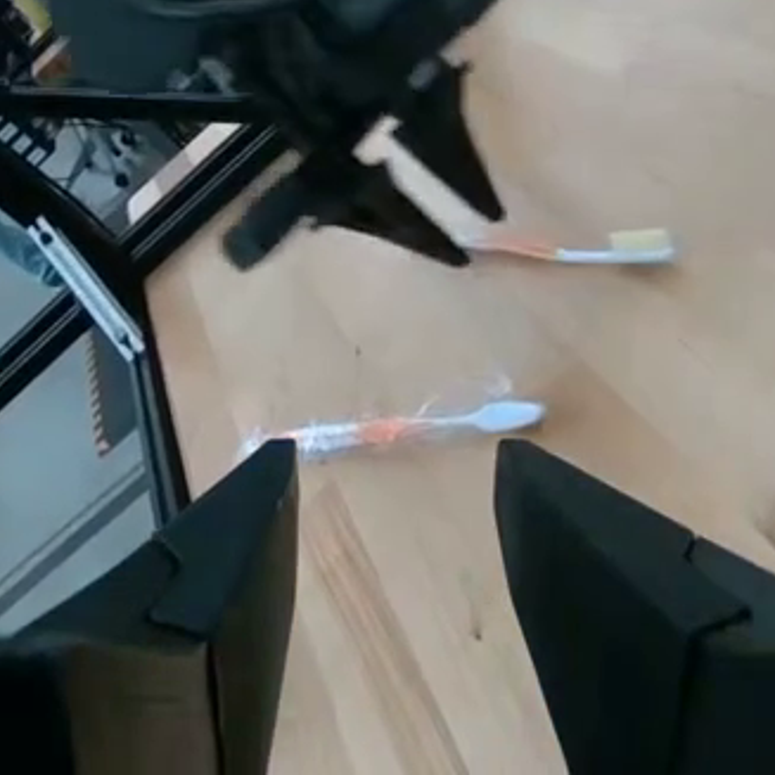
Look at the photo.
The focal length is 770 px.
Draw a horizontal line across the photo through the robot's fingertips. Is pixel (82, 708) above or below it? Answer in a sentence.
Pixel (82, 708) appears below the robot's fingertips in the photo.

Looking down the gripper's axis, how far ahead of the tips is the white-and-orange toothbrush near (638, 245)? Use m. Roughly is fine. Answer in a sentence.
To be level with the white-and-orange toothbrush near (638, 245), the gripper must still advance 0.29 metres.

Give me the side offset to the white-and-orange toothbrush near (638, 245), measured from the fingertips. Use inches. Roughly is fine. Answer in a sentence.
The left-right offset of the white-and-orange toothbrush near (638, 245) with respect to the end effector is 6 inches to the right.

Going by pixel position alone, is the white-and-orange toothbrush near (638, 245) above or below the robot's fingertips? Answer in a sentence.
In the picture, the white-and-orange toothbrush near (638, 245) is above the robot's fingertips.

